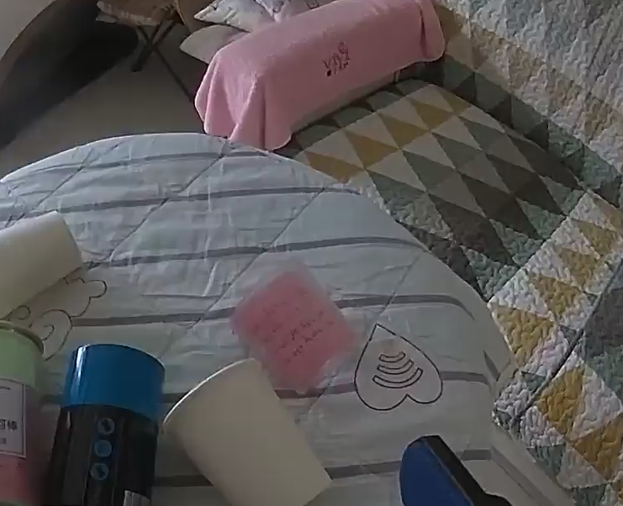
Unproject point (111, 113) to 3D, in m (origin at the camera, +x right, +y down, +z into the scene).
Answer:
(-0.714, -0.531, 1.766)

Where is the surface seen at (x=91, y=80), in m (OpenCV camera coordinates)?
(-0.865, -0.729, 1.908)

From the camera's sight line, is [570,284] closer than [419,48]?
Yes

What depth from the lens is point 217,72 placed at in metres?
0.971

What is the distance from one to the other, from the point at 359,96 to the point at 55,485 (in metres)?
1.058

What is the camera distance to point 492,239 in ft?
3.029

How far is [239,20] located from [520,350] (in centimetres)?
111.1

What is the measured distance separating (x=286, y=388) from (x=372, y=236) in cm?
15.9

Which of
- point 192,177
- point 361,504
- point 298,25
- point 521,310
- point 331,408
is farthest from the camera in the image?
point 298,25

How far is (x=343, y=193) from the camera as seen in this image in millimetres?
482

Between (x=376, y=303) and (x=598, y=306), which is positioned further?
(x=598, y=306)

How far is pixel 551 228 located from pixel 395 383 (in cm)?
75.0

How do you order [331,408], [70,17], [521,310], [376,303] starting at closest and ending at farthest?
[331,408]
[376,303]
[521,310]
[70,17]

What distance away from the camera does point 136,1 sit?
159.3 cm

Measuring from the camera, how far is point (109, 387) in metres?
0.284

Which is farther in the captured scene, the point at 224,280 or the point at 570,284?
the point at 570,284

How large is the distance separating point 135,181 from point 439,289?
0.970 ft

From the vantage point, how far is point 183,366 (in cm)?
35.7

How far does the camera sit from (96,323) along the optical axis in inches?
14.82

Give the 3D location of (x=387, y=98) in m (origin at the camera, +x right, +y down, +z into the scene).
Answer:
(0.187, -0.358, 1.174)

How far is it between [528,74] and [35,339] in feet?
3.718

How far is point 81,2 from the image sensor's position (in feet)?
5.492

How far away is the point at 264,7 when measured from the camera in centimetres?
131.3
